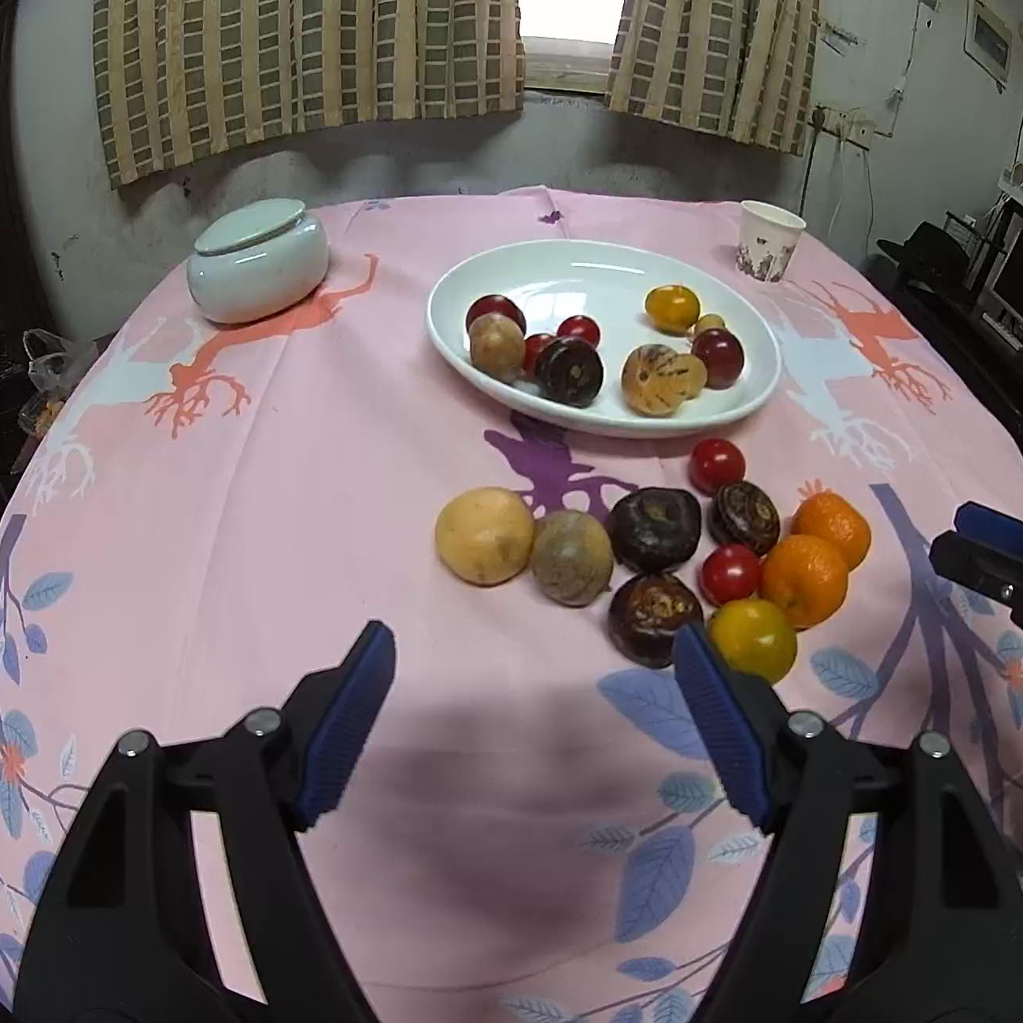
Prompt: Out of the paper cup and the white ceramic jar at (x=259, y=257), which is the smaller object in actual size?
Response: the paper cup

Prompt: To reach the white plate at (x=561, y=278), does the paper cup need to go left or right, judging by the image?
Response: left

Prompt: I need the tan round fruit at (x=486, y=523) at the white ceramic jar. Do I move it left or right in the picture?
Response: left

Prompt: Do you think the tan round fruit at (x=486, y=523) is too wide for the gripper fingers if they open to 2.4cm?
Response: yes

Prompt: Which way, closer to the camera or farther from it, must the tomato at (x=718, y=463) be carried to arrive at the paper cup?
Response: farther

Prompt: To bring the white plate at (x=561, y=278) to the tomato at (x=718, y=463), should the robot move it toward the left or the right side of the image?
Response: right

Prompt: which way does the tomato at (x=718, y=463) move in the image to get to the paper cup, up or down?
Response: up

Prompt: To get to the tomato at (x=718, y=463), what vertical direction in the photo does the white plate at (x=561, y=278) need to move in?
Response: down

